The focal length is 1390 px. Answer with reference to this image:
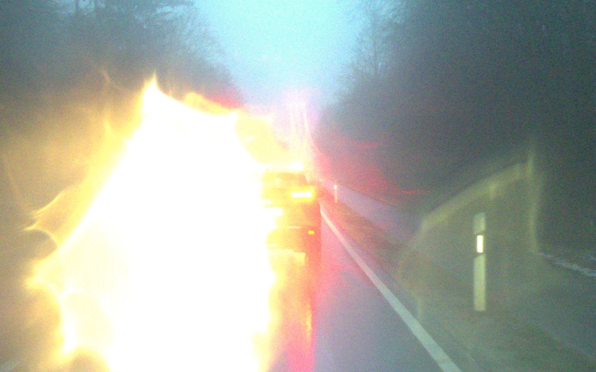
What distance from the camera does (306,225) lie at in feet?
68.6

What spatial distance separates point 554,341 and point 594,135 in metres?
33.9

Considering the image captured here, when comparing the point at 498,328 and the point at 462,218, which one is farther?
the point at 462,218

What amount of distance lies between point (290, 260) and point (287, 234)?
0.39m

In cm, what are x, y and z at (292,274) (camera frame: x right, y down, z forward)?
(-8, 133, 2107)

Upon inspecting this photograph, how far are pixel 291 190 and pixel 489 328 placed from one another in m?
7.33

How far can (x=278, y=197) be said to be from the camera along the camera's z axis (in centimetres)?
2085

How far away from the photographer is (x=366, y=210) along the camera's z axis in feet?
68.8

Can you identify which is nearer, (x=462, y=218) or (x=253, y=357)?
(x=462, y=218)

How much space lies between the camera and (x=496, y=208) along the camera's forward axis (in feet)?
49.2

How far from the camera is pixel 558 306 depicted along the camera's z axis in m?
14.8

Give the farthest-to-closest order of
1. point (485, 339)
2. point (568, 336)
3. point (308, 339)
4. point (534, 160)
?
point (308, 339), point (534, 160), point (568, 336), point (485, 339)

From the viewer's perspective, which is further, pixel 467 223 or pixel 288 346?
pixel 288 346

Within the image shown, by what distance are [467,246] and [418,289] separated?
351 centimetres

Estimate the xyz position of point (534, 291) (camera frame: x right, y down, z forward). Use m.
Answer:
(2.54, 1.12, 14.92)

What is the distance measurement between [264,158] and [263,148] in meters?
0.17

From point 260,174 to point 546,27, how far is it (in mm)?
34351

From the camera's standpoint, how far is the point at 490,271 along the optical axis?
49.0 feet

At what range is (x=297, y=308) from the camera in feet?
68.4

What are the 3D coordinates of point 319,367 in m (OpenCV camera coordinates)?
(0.32, 2.71, 20.82)

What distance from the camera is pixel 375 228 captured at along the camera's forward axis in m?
20.9

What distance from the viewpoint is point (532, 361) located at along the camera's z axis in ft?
37.2

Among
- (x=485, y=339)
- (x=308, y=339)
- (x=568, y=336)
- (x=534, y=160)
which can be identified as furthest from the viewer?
(x=308, y=339)
